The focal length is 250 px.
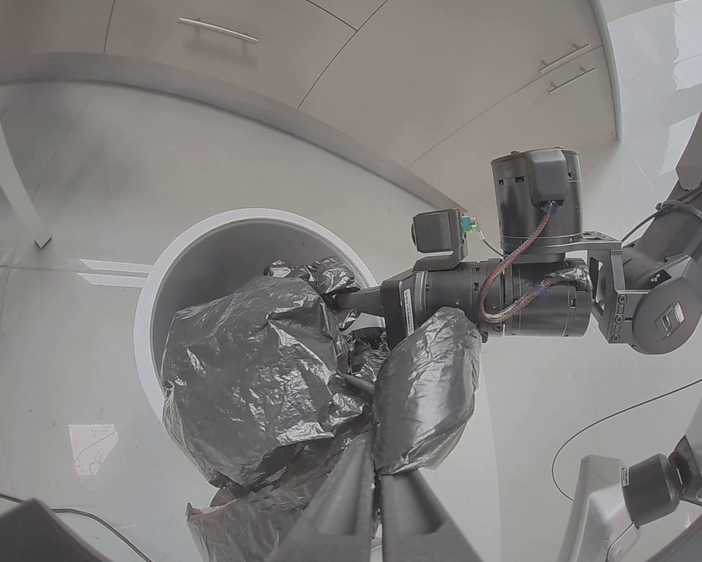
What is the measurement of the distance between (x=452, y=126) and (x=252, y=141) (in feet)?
1.702

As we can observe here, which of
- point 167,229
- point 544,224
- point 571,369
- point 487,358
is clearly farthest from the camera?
point 487,358

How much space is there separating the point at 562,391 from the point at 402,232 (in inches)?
30.06

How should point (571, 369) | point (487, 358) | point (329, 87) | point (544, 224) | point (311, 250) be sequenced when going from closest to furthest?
1. point (544, 224)
2. point (311, 250)
3. point (329, 87)
4. point (571, 369)
5. point (487, 358)

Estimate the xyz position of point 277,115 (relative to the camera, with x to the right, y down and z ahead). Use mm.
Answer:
(-193, -427, 577)

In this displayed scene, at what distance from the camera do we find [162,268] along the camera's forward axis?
0.154 m

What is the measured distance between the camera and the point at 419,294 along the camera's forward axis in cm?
17.3

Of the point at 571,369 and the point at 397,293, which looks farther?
the point at 571,369

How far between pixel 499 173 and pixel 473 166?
752 mm

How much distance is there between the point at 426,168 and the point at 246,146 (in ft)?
1.748

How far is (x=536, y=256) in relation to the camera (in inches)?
5.25

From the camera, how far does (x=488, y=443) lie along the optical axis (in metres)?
0.723

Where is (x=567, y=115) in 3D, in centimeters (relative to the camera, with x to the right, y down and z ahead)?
(60.5, -50.4, 49.8)

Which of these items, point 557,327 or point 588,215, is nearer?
point 557,327

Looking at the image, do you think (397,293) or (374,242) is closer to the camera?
(397,293)

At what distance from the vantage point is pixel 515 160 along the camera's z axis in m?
0.125

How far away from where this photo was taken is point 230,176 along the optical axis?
495mm

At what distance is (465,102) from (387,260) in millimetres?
476

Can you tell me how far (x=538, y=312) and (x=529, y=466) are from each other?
37.46 inches

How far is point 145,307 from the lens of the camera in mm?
139

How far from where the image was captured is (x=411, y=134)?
2.064ft

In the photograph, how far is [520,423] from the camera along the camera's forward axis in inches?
26.95

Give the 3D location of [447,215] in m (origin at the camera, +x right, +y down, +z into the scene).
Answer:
(0.068, -0.048, 0.168)
